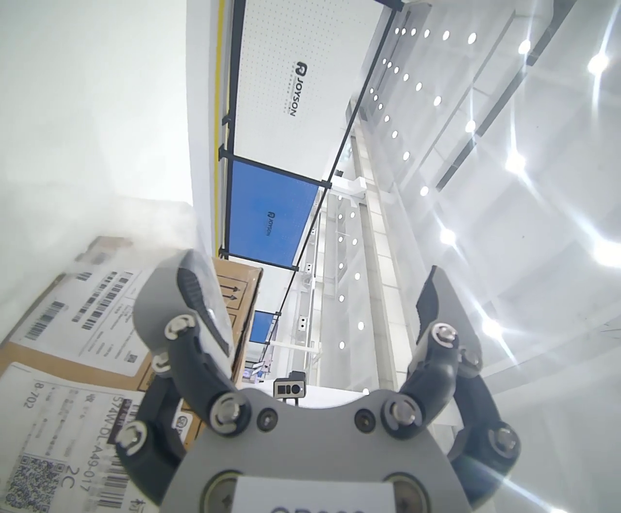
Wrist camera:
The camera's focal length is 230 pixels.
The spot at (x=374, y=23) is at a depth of 1.549 meters.
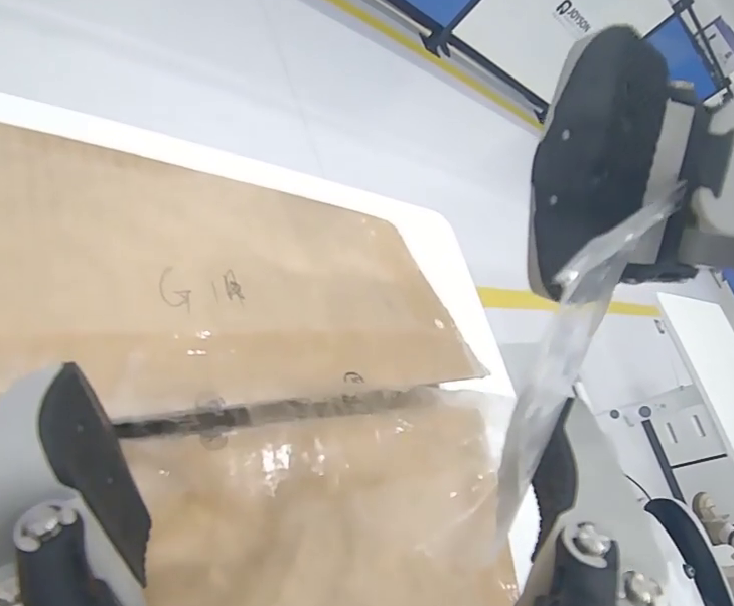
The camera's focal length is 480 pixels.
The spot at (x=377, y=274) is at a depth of 0.258 meters.
